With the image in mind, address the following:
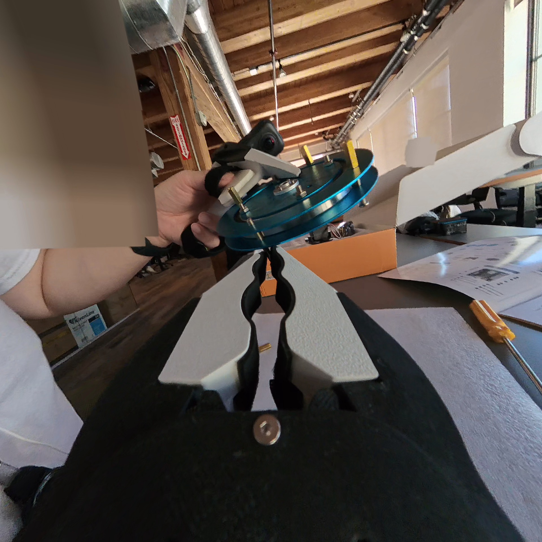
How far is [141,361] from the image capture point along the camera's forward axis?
0.227 feet

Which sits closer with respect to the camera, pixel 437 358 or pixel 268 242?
pixel 268 242

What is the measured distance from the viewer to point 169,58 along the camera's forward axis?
2373 millimetres

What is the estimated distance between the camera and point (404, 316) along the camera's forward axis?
28.9 centimetres

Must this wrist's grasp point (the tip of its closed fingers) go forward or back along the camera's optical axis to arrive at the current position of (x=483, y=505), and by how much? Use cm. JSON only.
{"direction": "back", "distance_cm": 11.0}

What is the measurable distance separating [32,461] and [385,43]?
19.134ft

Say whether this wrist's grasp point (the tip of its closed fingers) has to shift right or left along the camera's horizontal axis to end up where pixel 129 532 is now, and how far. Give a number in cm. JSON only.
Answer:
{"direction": "left", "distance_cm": 2.2}

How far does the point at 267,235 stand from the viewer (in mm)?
139

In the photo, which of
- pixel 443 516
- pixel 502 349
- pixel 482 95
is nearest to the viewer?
pixel 443 516

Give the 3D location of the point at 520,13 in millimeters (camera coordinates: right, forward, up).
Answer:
(3091, 2819, 3186)

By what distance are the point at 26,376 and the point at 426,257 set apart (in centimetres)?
64.4

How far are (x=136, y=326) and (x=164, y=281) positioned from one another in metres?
2.337

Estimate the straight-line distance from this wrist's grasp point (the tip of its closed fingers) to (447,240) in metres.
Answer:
0.644

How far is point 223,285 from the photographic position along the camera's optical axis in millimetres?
101

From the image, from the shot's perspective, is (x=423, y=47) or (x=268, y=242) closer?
(x=268, y=242)

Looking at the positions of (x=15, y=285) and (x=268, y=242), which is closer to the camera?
(x=268, y=242)

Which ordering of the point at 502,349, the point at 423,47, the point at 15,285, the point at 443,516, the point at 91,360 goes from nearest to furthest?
1. the point at 443,516
2. the point at 502,349
3. the point at 15,285
4. the point at 91,360
5. the point at 423,47

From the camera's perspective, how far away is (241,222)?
0.155 metres

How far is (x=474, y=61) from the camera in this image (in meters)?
3.301

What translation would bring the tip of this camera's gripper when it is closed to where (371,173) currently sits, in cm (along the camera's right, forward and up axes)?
(6.9, 0.0, 5.3)

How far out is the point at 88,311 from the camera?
249.0 centimetres

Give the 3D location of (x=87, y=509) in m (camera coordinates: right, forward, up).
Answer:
(-0.032, 0.040, -0.042)

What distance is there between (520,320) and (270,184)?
0.962 ft

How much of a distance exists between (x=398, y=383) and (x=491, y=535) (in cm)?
2.8

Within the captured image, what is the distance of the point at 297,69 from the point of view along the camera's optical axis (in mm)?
4008

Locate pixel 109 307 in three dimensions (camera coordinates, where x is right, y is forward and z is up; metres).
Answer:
(-1.966, 2.761, -0.447)

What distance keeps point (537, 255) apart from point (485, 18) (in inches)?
195.16
